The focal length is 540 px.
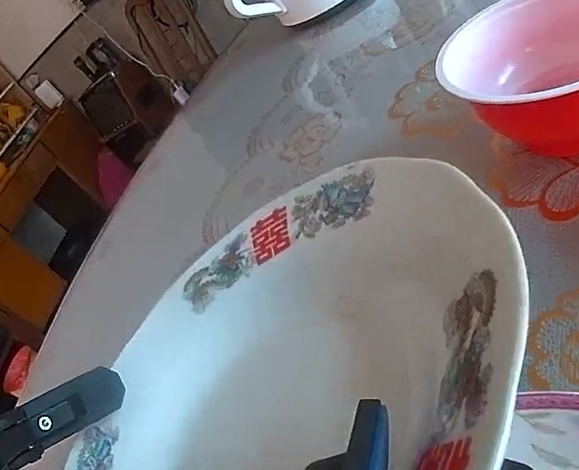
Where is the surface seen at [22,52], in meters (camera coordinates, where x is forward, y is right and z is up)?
(2.664, -1.567, 1.026)

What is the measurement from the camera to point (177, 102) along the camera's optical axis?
7.679ft

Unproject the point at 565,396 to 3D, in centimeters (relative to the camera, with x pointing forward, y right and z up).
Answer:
(13.0, 7.6, -4.5)

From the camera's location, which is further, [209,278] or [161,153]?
[161,153]

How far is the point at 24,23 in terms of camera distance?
2510 mm

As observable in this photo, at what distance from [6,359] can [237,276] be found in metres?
2.610

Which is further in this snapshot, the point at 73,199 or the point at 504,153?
the point at 73,199

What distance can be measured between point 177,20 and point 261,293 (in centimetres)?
226.7

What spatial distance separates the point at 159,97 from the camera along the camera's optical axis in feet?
8.228

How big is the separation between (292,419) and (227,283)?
0.222 feet

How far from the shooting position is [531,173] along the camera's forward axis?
9.34 inches

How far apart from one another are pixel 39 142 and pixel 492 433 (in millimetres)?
2983

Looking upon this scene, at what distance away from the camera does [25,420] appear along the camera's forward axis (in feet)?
0.548

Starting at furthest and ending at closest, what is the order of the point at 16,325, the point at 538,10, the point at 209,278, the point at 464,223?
the point at 16,325 → the point at 538,10 → the point at 209,278 → the point at 464,223

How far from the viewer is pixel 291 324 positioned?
0.193 meters

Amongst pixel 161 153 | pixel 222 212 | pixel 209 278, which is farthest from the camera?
pixel 161 153

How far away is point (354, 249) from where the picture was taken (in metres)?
0.175

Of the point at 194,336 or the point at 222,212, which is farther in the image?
the point at 222,212

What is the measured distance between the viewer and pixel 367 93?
1.297 feet

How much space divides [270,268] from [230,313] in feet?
0.084

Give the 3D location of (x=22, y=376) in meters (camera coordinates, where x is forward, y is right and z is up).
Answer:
(2.130, -1.225, -0.585)

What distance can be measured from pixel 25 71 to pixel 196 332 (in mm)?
3126

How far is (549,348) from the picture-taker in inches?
6.87
